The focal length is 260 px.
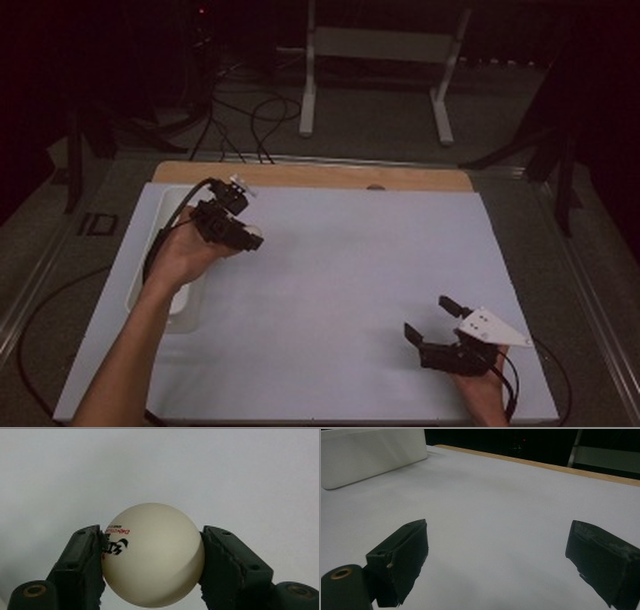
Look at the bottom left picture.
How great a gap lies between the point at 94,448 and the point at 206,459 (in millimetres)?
112

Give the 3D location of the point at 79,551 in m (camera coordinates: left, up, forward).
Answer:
(0.026, -0.010, 0.081)

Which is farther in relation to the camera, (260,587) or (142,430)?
(142,430)

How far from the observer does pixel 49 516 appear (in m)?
0.232

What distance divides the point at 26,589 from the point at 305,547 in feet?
0.857

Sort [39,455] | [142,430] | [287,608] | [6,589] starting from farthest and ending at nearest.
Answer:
1. [142,430]
2. [39,455]
3. [6,589]
4. [287,608]

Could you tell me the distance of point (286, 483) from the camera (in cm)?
27.6

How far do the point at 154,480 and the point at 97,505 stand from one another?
0.199ft

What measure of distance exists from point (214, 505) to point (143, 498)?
6.9 centimetres

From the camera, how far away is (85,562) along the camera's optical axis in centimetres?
7.7

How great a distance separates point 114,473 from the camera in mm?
253

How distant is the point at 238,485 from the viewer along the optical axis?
268mm

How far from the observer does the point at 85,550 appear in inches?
3.25

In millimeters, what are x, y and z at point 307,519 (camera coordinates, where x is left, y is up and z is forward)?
(-142, 0, 269)

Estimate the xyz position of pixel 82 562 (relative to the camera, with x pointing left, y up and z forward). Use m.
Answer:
(0.023, -0.013, 0.075)

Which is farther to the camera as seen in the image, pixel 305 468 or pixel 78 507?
pixel 305 468

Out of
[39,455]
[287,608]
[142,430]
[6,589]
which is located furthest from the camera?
[142,430]

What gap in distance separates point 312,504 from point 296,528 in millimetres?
31

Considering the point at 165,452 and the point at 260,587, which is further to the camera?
the point at 165,452

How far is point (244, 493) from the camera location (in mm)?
267

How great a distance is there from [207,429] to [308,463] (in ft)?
0.353

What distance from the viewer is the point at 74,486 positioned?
0.799 feet

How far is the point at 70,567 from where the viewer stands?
7.3 centimetres
